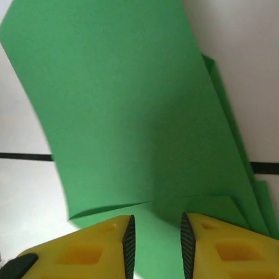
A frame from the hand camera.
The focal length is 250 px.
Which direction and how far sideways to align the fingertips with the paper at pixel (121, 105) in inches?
Roughly 0.6 inches left.

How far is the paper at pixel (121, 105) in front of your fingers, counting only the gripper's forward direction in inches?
1.0 inches forward.

